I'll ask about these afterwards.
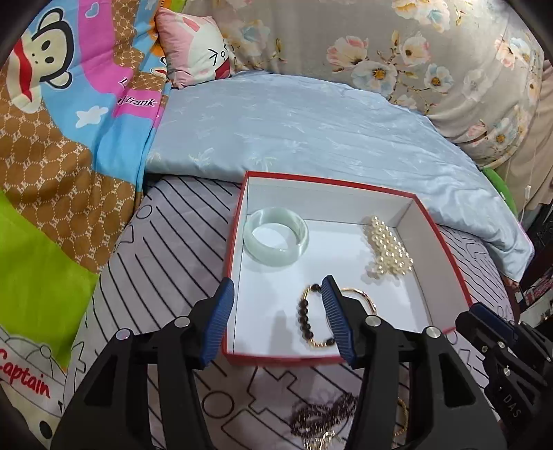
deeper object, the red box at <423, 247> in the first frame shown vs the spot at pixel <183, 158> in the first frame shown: The spot at pixel <183, 158> in the first frame shown
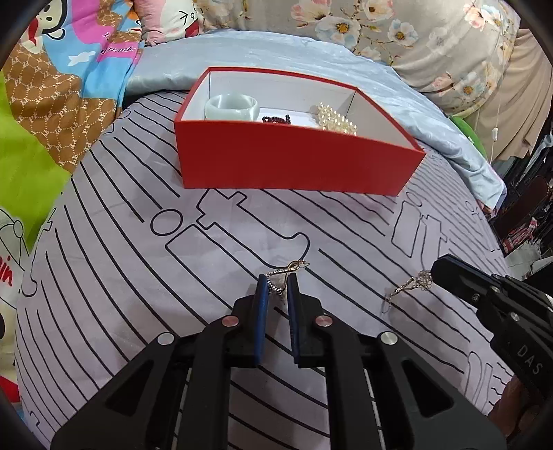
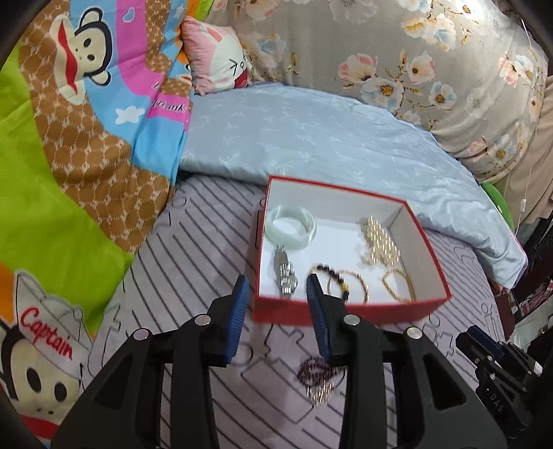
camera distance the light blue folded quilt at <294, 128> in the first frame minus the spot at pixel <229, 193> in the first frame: 10.3 cm
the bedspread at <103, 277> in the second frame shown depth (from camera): 11.0 cm
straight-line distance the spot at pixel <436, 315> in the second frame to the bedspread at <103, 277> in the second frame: 27.5 cm
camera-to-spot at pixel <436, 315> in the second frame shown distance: 14.2 cm
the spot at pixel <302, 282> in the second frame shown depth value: 14.3 cm
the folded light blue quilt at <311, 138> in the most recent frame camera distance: 47.8 cm
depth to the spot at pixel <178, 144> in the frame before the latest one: 13.4 cm
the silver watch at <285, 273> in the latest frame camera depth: 24.7 cm
